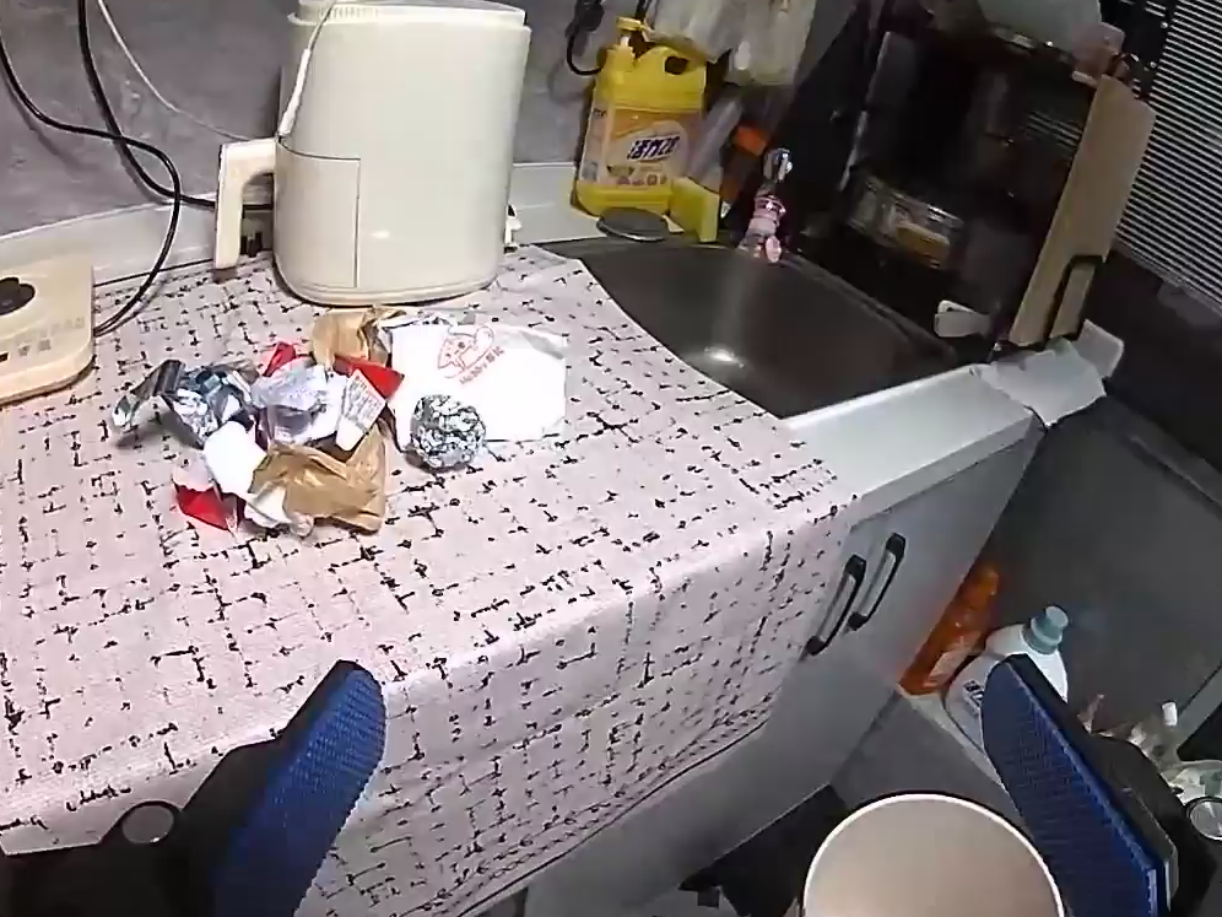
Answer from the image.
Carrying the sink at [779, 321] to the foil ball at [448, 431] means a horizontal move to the left in the frame.
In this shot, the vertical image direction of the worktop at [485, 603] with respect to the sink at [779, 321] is down.
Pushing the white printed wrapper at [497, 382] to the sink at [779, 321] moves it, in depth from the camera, farther
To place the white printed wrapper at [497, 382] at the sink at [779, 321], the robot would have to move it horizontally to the right in the image.
